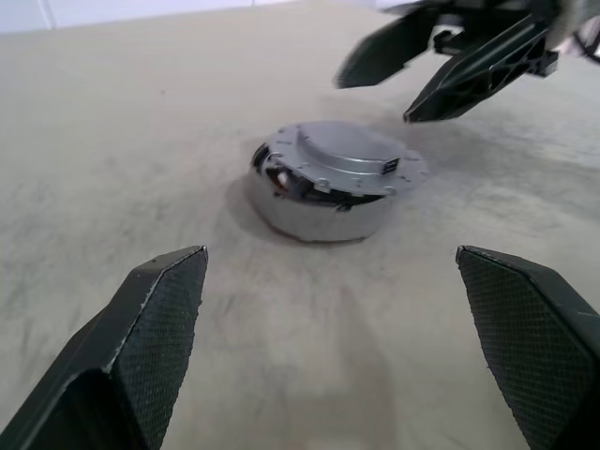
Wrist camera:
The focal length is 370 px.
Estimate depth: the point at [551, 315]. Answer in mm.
65 mm
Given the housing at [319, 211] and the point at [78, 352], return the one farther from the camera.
the housing at [319, 211]
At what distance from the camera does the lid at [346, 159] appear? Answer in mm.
185 mm
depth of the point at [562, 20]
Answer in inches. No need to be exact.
7 in
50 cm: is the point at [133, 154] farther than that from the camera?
no
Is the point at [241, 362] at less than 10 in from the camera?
yes
